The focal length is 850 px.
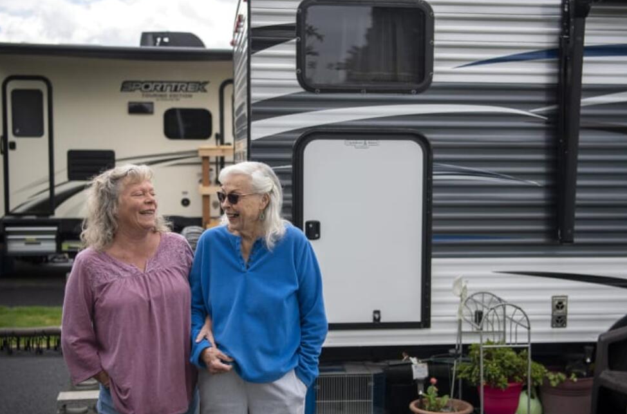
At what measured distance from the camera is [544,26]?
540cm

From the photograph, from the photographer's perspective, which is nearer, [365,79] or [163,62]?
[365,79]

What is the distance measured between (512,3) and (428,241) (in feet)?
5.21

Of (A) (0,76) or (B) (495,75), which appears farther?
(A) (0,76)

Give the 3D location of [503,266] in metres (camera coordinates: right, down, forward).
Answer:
(1.22, 0.38, 5.41)

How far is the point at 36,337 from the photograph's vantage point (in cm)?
773

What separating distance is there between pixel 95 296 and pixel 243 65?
2923 millimetres

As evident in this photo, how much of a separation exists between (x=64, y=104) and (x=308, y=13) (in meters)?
6.36

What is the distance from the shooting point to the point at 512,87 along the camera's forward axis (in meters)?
5.40

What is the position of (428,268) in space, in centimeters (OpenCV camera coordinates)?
(72, 39, 534)

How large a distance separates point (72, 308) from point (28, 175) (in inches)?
324

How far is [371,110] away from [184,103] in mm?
5910

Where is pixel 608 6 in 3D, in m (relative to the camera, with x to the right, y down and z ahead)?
(1.87, -1.28, 5.39)

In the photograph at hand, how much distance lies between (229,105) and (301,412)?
7.91 metres

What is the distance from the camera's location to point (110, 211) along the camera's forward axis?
10.4ft

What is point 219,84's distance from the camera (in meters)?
10.8

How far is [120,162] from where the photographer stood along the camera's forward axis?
1092 cm

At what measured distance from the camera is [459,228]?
5378mm

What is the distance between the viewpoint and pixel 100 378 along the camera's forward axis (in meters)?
3.11

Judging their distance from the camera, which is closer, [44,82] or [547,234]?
[547,234]

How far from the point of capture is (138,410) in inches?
120
